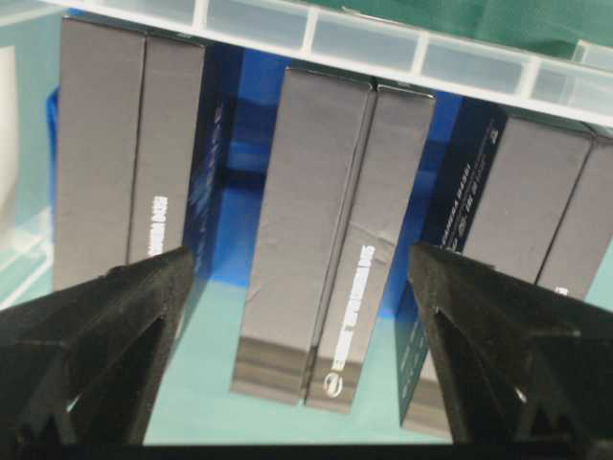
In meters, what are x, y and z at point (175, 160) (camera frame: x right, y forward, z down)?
(-0.048, 0.236, -0.030)

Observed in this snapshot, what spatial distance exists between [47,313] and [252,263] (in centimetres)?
15.0

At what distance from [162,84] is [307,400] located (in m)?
0.147

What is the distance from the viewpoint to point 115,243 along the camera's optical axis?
250mm

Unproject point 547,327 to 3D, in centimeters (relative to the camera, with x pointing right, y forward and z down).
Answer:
(3.7, 9.5, 1.3)

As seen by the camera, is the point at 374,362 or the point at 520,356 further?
the point at 374,362

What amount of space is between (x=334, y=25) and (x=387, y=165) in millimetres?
74

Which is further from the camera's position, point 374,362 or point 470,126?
point 374,362

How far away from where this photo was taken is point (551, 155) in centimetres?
22.3

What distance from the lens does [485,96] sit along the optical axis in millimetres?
166

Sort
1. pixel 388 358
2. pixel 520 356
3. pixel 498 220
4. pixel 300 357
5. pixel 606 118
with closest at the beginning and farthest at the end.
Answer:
pixel 520 356 < pixel 606 118 < pixel 498 220 < pixel 300 357 < pixel 388 358

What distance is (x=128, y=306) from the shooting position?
0.111 metres

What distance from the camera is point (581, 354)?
0.085 m

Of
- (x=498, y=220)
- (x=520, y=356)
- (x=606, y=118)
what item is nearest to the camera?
(x=520, y=356)

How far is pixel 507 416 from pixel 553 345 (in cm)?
3.5

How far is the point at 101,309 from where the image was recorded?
0.104 metres

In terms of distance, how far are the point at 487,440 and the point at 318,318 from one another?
14.7 centimetres

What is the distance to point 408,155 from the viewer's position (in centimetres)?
22.4

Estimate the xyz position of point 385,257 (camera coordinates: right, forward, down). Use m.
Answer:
(0.032, 0.243, 0.007)

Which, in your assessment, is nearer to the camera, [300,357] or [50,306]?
[50,306]

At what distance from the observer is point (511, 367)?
0.094 metres

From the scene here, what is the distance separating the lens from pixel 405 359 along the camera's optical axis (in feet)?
0.995

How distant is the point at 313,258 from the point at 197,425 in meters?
0.186
